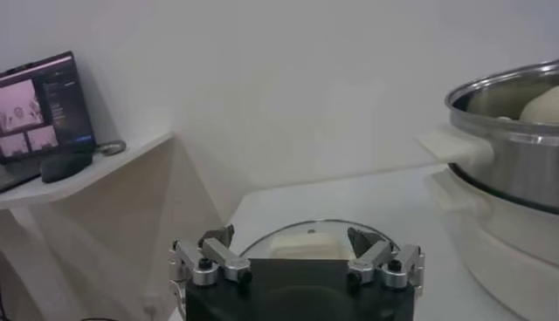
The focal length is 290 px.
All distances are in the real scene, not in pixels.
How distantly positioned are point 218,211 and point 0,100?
0.680 meters

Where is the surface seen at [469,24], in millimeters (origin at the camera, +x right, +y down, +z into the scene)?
(374, -272, 563)

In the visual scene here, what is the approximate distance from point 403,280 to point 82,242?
1.167 m

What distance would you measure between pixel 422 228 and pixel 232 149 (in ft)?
1.590

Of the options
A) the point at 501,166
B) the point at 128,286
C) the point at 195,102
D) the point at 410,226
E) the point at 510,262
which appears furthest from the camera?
the point at 128,286

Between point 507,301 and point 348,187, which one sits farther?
point 348,187

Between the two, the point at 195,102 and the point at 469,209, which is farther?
the point at 195,102

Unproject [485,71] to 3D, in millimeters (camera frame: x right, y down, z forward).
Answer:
(420, -187, 584)

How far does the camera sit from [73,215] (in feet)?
3.161

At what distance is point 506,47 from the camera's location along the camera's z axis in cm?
55.9

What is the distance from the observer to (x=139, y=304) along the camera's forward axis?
1.051m

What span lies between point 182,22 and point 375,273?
0.718 m

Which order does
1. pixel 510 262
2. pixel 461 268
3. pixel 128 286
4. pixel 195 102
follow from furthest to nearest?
pixel 128 286 > pixel 195 102 > pixel 461 268 > pixel 510 262

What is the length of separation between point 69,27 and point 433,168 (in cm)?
97.5

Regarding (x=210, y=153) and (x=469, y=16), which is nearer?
(x=469, y=16)

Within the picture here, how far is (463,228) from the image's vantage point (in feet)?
1.129

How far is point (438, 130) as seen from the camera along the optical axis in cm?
31.4

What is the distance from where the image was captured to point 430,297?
1.164ft

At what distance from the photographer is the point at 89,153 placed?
63.3 cm

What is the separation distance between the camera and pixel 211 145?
0.770m

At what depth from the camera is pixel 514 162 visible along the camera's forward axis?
238 millimetres

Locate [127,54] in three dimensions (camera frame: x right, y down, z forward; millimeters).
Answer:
(-398, -278, 736)

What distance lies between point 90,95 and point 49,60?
0.120m
